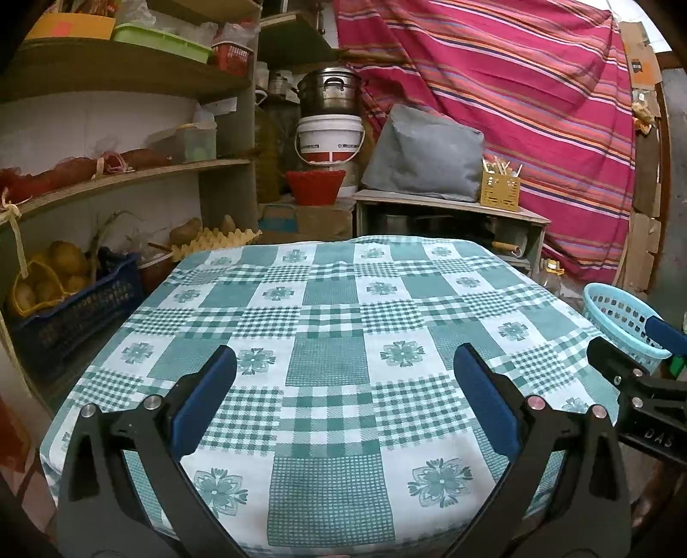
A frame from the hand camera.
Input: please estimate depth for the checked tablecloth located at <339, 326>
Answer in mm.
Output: I'd say 317 millimeters.
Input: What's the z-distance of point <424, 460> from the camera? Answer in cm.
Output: It's about 15.1 centimeters away.
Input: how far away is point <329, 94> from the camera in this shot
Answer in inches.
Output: Somewhere near 36.1 inches.
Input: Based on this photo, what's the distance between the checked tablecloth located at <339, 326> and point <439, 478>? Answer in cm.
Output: Best guess: 21.1 centimeters.
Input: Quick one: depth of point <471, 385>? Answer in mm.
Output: The depth is 89 millimeters.
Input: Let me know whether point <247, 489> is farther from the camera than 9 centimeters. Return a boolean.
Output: true
